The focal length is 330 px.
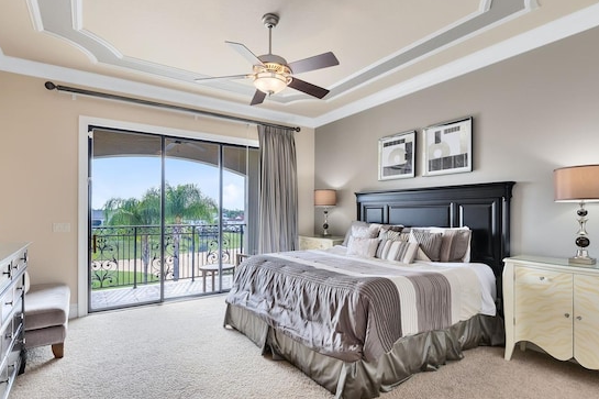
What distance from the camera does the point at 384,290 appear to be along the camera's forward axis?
2.34 m

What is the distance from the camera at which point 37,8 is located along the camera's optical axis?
2.74 metres

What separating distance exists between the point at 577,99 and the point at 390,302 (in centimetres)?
249

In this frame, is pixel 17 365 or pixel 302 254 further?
pixel 302 254

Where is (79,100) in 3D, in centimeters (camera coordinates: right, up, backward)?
(-269, 121, -403)

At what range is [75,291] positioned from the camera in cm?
390

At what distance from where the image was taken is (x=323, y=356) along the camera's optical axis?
7.89 feet

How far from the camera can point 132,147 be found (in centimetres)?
458

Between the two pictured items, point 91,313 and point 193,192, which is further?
point 193,192

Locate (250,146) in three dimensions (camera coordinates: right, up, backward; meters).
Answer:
(-0.81, 0.85, -5.41)

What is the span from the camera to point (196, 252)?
5.35 metres

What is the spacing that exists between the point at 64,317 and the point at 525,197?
14.3 ft

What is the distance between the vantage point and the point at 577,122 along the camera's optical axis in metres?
3.00

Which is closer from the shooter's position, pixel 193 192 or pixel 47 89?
pixel 47 89

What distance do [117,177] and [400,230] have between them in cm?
381

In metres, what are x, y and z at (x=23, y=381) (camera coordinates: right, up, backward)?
(-2.06, -1.36, -2.37)

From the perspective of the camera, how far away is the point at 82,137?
4.03m

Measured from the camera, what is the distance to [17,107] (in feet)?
12.0

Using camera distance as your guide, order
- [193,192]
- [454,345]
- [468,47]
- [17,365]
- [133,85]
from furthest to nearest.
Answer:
[193,192] > [133,85] > [468,47] > [454,345] > [17,365]

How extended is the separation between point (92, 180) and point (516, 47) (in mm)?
5021

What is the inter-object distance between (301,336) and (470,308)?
1543 mm

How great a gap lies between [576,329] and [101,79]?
538 centimetres

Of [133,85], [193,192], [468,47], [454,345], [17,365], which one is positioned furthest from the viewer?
[193,192]
